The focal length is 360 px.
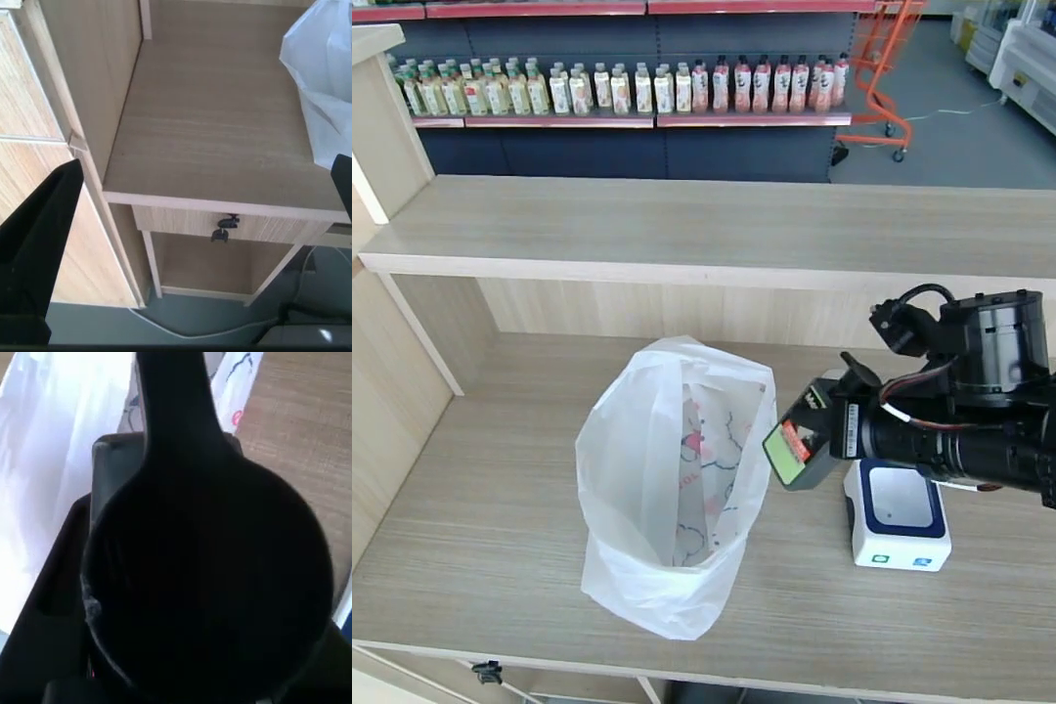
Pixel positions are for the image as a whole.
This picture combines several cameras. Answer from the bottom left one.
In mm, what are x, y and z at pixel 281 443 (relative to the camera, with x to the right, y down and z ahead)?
(80, -66, 293)

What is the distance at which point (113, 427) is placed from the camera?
318 mm

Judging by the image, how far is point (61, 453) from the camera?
0.332m

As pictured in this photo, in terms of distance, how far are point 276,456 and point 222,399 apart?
3.44 inches

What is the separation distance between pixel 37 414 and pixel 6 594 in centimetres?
17.6

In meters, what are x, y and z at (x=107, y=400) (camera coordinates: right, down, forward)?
(-0.062, -0.115, 0.315)

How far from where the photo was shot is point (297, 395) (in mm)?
293

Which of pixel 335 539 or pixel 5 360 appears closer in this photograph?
pixel 335 539

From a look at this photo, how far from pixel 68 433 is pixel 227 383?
176mm

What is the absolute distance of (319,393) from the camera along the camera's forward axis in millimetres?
288

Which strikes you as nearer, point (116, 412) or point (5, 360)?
point (116, 412)

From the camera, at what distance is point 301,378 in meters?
0.294

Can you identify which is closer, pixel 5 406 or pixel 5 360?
pixel 5 406

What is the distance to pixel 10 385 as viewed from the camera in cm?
32.6

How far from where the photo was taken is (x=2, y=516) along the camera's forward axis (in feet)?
1.021

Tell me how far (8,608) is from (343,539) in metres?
0.254

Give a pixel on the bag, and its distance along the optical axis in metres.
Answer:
[58,481], 0.335 metres

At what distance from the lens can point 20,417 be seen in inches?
13.01
